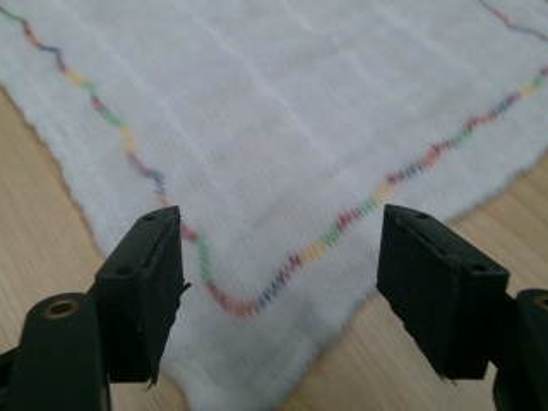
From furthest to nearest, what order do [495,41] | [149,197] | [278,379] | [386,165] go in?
[495,41]
[386,165]
[149,197]
[278,379]

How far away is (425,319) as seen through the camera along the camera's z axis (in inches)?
3.18

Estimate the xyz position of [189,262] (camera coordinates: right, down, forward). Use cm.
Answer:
(-3.2, 2.1, 13.7)

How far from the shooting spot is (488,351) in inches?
2.87

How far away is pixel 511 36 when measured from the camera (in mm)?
224

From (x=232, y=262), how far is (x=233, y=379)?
1.57 inches

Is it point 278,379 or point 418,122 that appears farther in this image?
point 418,122

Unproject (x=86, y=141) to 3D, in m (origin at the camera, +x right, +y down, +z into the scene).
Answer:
(-0.082, -0.028, 0.157)

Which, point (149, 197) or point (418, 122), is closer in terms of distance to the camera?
point (149, 197)

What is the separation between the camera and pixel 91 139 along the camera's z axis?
158 mm

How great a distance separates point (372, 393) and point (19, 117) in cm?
18.1

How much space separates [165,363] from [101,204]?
0.066 meters

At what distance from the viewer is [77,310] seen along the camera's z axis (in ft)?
0.198

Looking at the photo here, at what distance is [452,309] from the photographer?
0.072m

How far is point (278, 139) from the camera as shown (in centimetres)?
16.9

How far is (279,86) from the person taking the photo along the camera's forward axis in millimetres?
183

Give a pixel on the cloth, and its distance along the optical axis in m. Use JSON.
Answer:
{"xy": [290, 129], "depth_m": 0.172}

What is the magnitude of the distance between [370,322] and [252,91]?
0.117 metres
